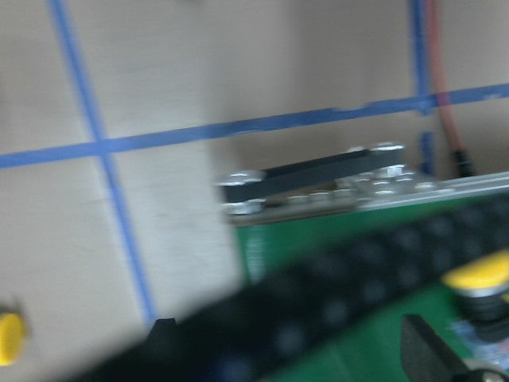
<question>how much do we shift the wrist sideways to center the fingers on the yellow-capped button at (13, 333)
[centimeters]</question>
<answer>Left: 20.9cm</answer>
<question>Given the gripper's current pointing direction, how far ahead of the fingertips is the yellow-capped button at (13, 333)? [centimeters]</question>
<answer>~12.6cm</answer>
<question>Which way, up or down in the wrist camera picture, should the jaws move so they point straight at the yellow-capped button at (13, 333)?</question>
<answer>Down</answer>
